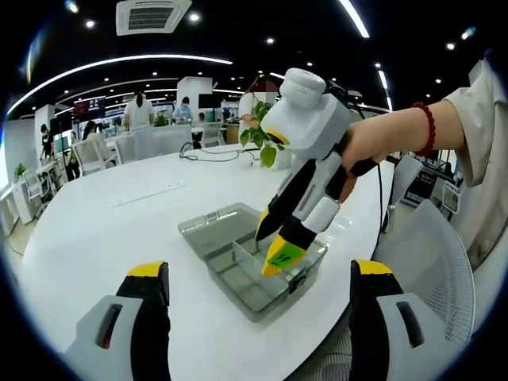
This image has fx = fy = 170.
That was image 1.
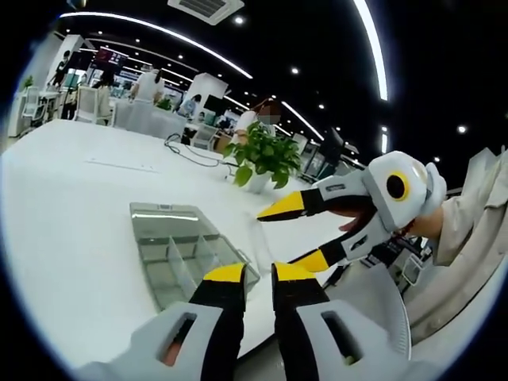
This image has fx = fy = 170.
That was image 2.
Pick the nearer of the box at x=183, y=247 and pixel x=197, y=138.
the box at x=183, y=247
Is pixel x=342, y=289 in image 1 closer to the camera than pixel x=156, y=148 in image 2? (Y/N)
Y
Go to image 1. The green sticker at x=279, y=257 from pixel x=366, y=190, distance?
approximately 24.9 inches
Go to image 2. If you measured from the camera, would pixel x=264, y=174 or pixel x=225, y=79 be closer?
pixel x=264, y=174
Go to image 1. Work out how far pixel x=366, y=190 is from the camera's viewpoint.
approximately 23.6 inches
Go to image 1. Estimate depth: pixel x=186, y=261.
approximately 10.3 inches
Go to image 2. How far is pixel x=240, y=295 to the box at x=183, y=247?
approximately 8.8 inches
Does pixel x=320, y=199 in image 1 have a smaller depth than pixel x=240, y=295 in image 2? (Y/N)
N
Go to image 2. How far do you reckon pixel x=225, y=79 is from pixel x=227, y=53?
approximately 66.5 inches
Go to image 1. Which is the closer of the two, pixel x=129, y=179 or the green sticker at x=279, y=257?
the green sticker at x=279, y=257
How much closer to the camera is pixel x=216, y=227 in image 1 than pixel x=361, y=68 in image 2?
69.3 inches
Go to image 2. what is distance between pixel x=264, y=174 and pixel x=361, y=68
approximately 126.4 inches
